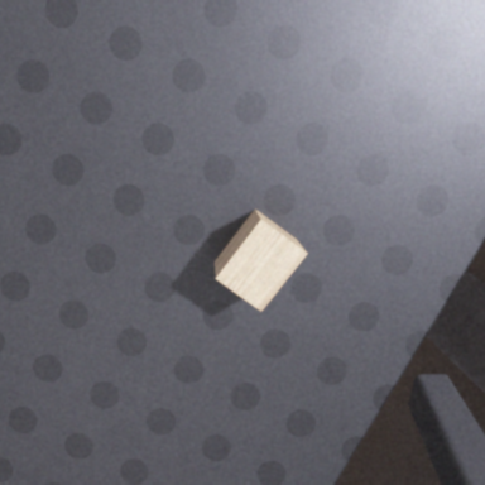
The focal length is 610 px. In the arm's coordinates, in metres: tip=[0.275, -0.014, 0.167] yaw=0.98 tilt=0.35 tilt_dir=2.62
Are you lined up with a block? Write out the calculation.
Block: pixel (258, 260)
Where the gripper would land: (197, 211)
Offset right in the image ≈ 0.033 m
Offset up in the image ≈ -0.020 m
Image right, in the arm's axes = (cos(yaw), sin(yaw)) = (cos(0.98), sin(0.98)) = (0.557, 0.830)
Image up, in the arm's axes = (-sin(yaw), cos(yaw)) = (-0.830, 0.557)
Move = offset right × image right + offset up × image up = 0.033 × (0.557, 0.830) + (-0.020) × (-0.830, 0.557) = (0.035, 0.016) m
Goal = tip + move = (0.275, -0.014) + (0.035, 0.016) = (0.310, 0.002) m
Length of the move = √(0.035² + 0.016²) = 0.038 m
Lined up (within 0.02 m)? 0.038 ≥ 0.02, so no
